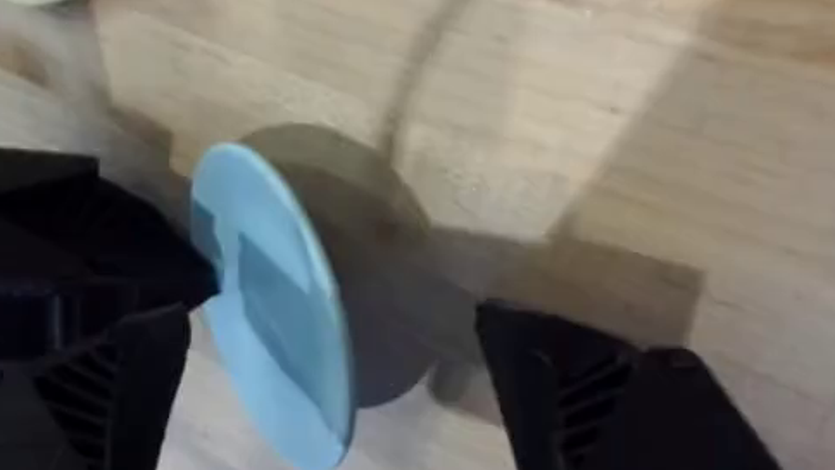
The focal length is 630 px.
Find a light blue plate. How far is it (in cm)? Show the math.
Position in the image: (273, 313)
Edges: (213, 147), (333, 467)
Apparent span = √((333 - 213)² + (467 - 147)²) = 342 px
True span ≈ 11.0 cm
Depth = focal length × true span / apparent span = 630 × 11.0 / 342 = 20.3 cm
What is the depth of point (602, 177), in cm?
17.2
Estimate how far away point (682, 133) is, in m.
0.159
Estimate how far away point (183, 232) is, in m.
0.261
